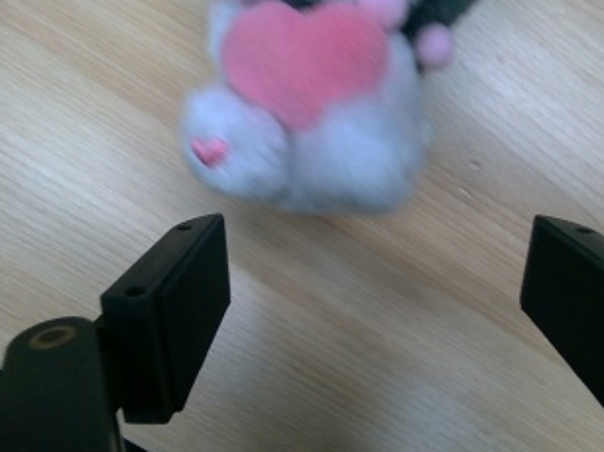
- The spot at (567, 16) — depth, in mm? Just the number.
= 121
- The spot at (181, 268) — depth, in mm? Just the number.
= 76
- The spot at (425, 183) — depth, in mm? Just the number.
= 128
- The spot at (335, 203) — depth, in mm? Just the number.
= 92
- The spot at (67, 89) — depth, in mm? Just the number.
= 132
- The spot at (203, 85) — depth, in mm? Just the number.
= 129
